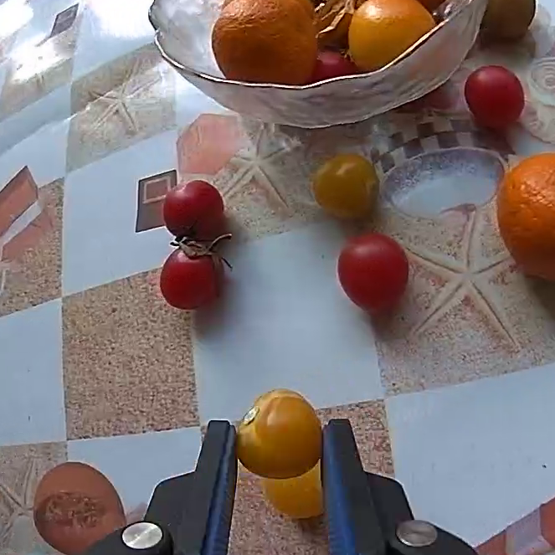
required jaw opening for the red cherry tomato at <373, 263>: 22 mm.
